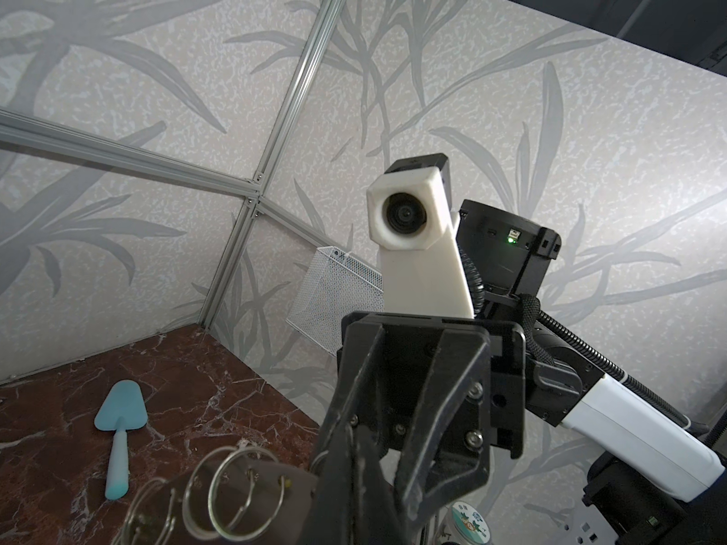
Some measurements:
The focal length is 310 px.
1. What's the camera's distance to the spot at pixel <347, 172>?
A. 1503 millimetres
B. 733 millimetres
B.
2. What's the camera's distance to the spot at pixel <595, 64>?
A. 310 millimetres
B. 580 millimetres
B.
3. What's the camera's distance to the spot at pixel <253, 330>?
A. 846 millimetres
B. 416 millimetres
A.
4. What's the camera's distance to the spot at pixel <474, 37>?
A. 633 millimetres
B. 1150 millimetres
A.
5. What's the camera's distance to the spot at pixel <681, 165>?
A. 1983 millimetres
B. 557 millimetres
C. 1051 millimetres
B.
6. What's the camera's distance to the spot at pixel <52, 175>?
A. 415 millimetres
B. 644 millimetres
A.
